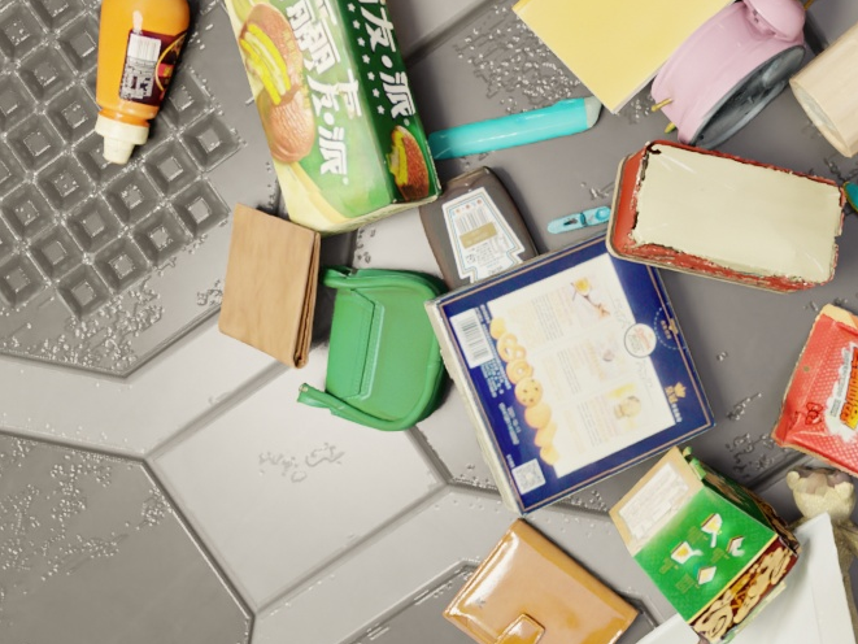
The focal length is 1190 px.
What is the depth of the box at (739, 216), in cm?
91.4
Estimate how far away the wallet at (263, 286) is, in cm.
96.6
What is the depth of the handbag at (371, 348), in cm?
97.4
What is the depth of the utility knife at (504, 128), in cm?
97.8
